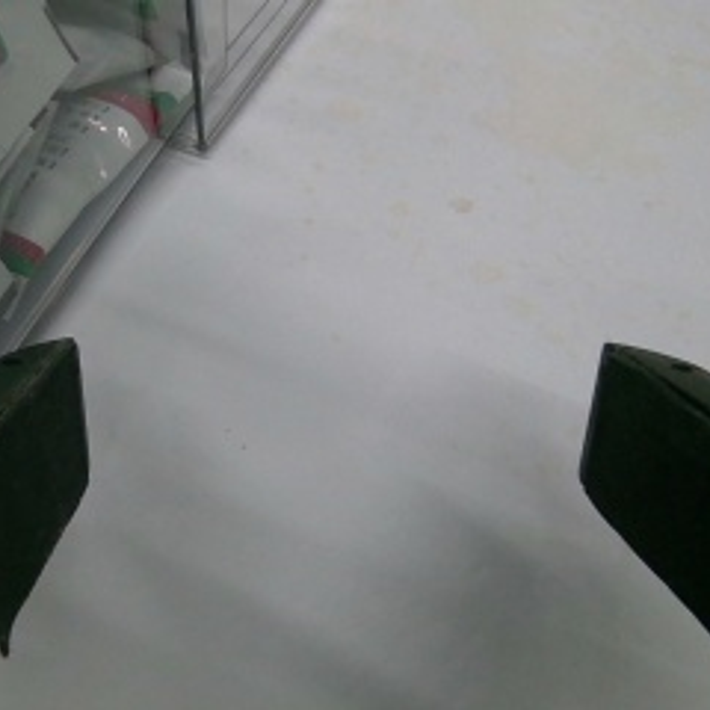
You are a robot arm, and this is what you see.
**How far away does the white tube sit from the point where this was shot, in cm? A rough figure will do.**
14

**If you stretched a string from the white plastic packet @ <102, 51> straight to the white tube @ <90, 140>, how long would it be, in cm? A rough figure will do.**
2

